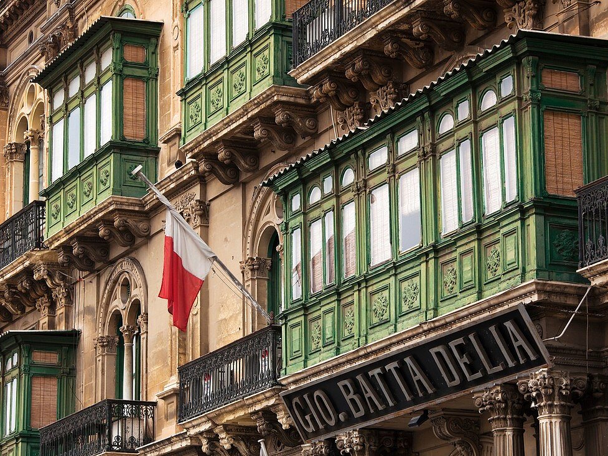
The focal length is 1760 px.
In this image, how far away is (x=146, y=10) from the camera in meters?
36.2

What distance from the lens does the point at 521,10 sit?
78.5ft

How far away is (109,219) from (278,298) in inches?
232

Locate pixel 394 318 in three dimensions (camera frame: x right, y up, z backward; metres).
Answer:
(1.24, -1.23, -24.00)

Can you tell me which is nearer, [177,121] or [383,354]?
[383,354]

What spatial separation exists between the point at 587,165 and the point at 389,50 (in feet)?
16.4

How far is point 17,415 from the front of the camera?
37952 millimetres

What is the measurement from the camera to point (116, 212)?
3448 centimetres

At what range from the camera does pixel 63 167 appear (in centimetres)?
3717

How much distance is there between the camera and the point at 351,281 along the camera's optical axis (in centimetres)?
2515

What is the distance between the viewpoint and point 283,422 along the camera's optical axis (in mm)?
27720

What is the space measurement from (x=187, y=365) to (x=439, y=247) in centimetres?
881

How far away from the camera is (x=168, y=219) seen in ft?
98.3

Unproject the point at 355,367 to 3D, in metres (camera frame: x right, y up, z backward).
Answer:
(0.72, -1.95, -24.65)

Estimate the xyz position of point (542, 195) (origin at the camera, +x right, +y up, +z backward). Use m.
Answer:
(2.92, 0.40, -21.49)

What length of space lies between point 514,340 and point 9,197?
79.7 feet

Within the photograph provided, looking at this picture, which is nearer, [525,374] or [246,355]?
[525,374]

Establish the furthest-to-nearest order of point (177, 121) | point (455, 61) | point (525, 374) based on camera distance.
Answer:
1. point (177, 121)
2. point (455, 61)
3. point (525, 374)

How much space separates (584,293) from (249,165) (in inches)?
419

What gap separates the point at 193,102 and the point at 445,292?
10.3 m

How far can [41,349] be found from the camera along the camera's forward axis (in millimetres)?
37951

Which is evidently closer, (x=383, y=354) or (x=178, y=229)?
(x=383, y=354)

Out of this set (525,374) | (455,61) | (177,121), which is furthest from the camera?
(177,121)
